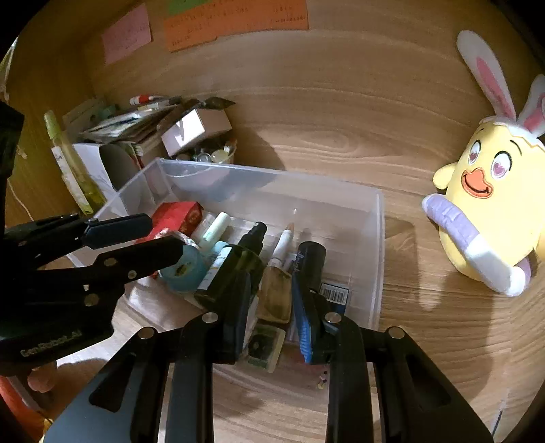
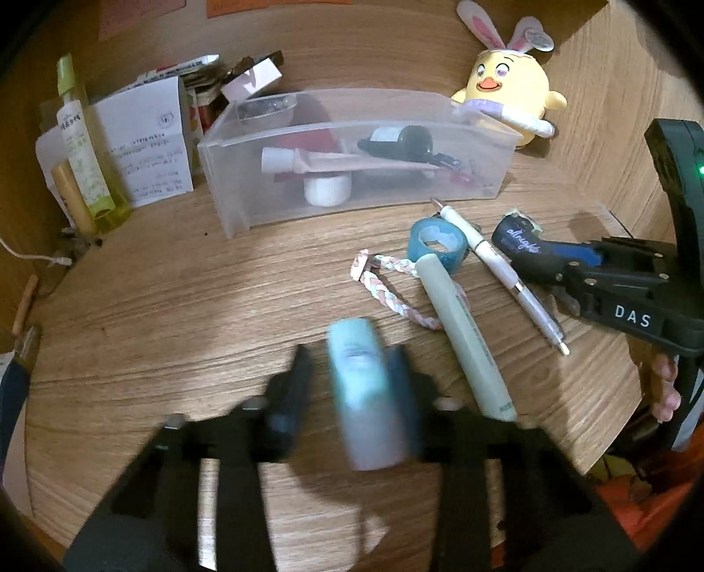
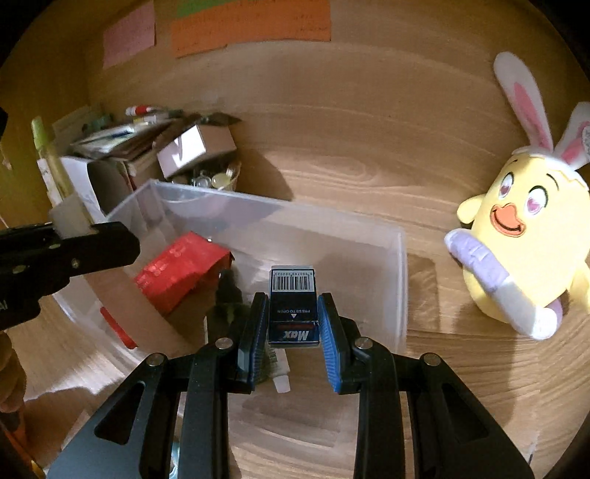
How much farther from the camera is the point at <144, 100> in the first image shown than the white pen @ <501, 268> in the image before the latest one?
0.112 m.
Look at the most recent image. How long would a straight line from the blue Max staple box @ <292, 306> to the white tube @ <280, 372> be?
About 0.055 m.
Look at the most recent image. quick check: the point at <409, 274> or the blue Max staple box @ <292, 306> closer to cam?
The blue Max staple box @ <292, 306>.
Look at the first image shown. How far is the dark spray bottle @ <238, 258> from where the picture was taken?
About 0.163 m.
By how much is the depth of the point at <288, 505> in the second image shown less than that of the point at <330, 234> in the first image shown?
0.128 m.
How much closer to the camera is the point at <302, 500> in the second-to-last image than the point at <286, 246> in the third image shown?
0.122 m.
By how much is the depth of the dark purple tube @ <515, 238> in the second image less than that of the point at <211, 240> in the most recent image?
0.077 m.
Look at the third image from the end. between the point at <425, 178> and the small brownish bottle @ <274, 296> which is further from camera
The point at <425, 178>.
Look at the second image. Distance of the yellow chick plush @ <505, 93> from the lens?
About 0.270 m.
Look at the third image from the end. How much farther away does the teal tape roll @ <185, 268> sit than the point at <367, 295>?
About 0.044 m.
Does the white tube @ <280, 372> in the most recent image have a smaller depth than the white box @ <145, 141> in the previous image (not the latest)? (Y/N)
Y.
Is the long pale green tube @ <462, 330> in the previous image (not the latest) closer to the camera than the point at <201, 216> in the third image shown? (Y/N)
Y.
